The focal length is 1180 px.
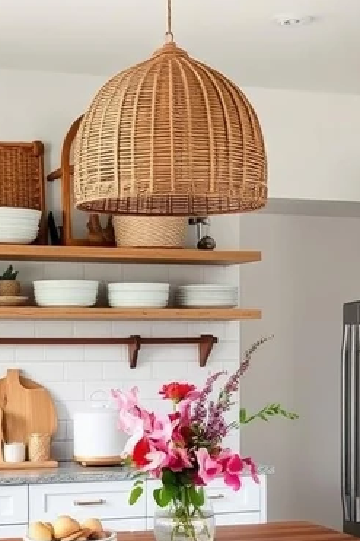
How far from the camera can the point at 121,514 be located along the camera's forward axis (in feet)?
17.4

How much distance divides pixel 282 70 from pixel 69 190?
1.17 m

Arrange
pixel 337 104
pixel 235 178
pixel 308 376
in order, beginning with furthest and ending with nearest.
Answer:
pixel 308 376 > pixel 337 104 > pixel 235 178

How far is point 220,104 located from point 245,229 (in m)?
5.06

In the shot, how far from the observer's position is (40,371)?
5778 mm

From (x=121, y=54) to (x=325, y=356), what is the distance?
3.41 metres

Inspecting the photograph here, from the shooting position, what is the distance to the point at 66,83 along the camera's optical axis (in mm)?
5867

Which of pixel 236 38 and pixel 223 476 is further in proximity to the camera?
pixel 236 38

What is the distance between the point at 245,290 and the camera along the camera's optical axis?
7993 millimetres

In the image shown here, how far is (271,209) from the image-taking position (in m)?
6.69

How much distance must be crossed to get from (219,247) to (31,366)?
1187 millimetres

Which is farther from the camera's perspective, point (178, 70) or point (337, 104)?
point (337, 104)

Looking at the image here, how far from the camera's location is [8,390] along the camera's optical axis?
5.68 meters

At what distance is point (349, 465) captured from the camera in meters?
6.70

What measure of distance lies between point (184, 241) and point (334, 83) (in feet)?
3.55

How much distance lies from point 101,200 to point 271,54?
2.56 m

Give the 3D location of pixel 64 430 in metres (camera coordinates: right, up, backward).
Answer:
(-0.57, -0.79, -5.79)

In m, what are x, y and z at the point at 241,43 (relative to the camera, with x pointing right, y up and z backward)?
(0.27, 0.98, -5.24)

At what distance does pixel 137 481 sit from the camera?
137 inches

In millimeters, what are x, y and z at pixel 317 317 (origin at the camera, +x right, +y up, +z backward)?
(951, -326, -8228)

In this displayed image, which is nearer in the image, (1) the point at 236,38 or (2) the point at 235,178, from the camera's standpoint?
(2) the point at 235,178

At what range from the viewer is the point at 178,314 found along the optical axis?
5.74m

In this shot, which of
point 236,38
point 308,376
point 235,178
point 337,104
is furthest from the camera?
point 308,376
